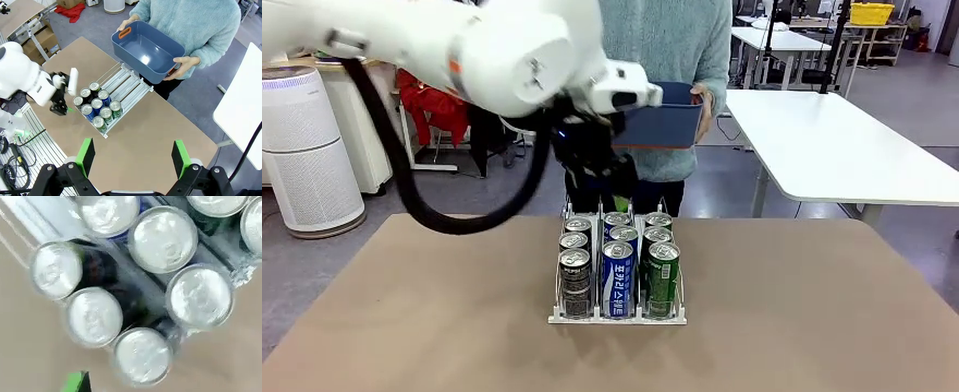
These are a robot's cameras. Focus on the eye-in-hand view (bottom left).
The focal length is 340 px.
What's the actual width across the silver can tops seen at (164, 239), in mm? Return JSON.

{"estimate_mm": 50}

